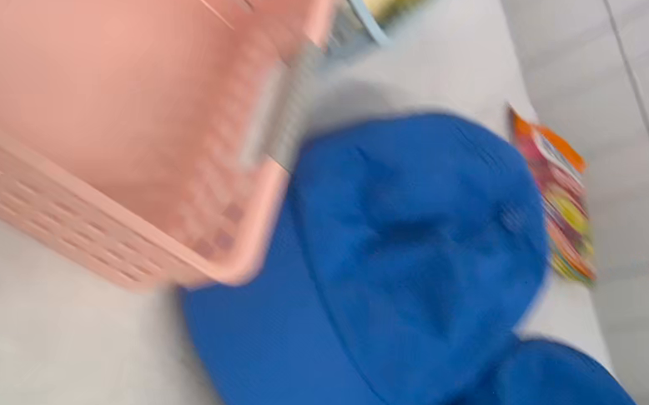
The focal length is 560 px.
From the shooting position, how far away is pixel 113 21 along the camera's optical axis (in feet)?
1.027

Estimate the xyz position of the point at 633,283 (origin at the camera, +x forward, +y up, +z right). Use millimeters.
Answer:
(702, -88, 354)

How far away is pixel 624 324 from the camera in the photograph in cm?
71.0

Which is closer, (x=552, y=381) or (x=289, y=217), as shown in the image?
(x=289, y=217)

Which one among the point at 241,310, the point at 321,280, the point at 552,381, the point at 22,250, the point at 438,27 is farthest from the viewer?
the point at 438,27

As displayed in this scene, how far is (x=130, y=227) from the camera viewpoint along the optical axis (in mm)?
202

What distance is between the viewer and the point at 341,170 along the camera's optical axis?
1.125 feet

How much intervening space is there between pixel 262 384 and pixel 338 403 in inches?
1.94

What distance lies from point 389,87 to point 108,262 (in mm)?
332

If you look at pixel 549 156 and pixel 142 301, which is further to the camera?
pixel 549 156

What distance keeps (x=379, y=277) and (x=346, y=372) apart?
0.059m

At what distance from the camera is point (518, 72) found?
2.378ft

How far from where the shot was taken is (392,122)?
37.6 centimetres

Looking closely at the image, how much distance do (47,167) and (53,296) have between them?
9.4 centimetres

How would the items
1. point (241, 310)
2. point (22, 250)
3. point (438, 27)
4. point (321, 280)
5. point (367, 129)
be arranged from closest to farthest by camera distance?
1. point (22, 250)
2. point (241, 310)
3. point (321, 280)
4. point (367, 129)
5. point (438, 27)

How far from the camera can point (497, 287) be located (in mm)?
356

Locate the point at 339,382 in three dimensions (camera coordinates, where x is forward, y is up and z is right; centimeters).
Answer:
(31.4, -9.3, 0.7)

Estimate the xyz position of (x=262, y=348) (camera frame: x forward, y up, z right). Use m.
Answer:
(0.295, -0.072, -0.034)

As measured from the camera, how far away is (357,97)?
473 millimetres

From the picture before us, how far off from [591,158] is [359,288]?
49.7 cm

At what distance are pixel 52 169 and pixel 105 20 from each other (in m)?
0.156

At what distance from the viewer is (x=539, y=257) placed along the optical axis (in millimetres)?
378

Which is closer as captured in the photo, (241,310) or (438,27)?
(241,310)
